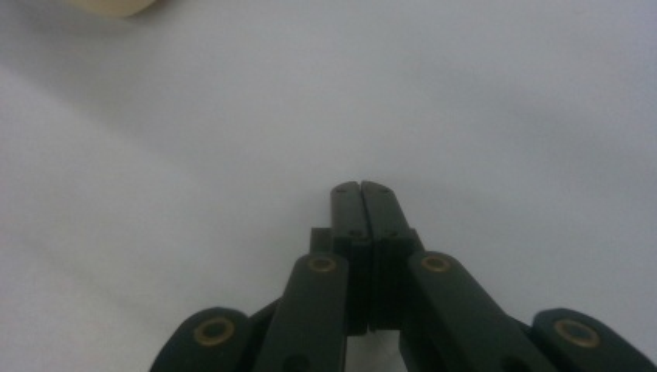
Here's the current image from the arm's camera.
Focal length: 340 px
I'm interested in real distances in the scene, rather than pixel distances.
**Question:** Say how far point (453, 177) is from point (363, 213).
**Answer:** approximately 5.1 cm

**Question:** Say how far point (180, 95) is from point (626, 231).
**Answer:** approximately 16.7 cm

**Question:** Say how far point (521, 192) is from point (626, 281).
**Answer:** approximately 4.6 cm

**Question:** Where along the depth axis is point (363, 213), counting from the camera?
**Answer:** approximately 8.4 cm

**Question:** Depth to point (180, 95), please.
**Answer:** approximately 12.3 cm

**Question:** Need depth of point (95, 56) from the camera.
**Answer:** approximately 12.4 cm

